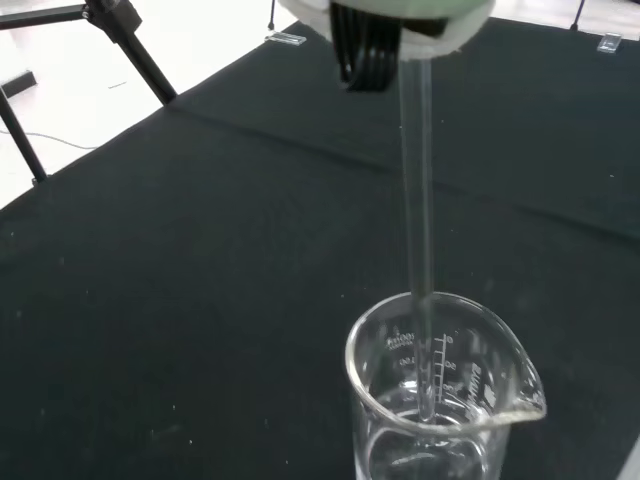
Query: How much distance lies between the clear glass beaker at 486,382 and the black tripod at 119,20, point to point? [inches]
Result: 19.7 inches
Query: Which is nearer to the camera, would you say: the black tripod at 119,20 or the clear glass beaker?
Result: The clear glass beaker
